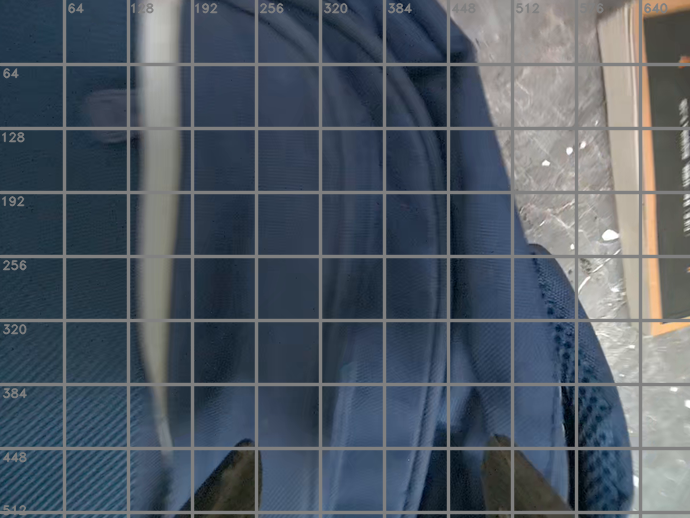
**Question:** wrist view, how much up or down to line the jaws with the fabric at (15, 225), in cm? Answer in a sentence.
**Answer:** Shift 4.7cm up to line up.

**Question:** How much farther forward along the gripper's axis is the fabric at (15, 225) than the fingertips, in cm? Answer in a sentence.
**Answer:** That'd be 3.7cm.

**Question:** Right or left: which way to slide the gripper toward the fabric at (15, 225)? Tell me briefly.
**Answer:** Confirmed: left.

